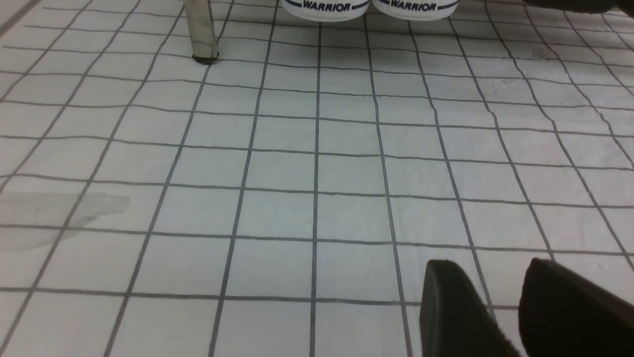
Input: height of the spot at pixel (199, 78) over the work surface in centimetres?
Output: 0.0 cm.
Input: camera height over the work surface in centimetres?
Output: 21.1 cm.
